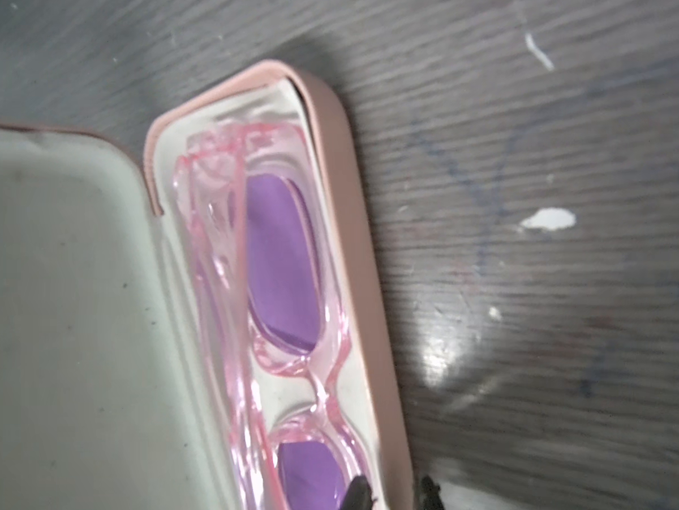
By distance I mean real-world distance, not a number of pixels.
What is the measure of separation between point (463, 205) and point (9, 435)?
0.377 feet

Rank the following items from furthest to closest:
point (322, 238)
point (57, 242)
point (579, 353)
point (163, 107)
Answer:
point (163, 107) > point (57, 242) > point (322, 238) > point (579, 353)

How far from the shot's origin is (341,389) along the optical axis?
0.10m

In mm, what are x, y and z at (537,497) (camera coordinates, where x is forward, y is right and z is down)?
(83, 48, 55)

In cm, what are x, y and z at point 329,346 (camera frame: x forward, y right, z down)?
(9.6, -0.2, 2.1)

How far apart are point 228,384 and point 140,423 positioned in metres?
0.03

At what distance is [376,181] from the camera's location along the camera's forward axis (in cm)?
9.4

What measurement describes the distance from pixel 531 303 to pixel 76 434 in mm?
119

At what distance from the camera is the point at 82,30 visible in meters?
0.16

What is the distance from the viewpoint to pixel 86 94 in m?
0.17

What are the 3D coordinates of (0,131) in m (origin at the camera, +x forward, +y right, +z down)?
(0.107, -0.078, -0.027)

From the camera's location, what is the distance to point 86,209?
0.12 metres

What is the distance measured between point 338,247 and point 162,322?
0.07 meters

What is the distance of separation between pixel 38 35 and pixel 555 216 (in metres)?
0.21

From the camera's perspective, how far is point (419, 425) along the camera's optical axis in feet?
0.33

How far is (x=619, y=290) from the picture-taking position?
64 millimetres

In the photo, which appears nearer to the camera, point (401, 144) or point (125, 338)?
point (401, 144)

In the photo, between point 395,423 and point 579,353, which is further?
point 395,423

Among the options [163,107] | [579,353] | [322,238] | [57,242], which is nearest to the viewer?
[579,353]

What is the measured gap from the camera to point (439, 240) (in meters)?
0.09

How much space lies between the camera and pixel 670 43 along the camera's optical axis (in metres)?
0.05

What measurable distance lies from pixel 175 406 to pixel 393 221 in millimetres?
90
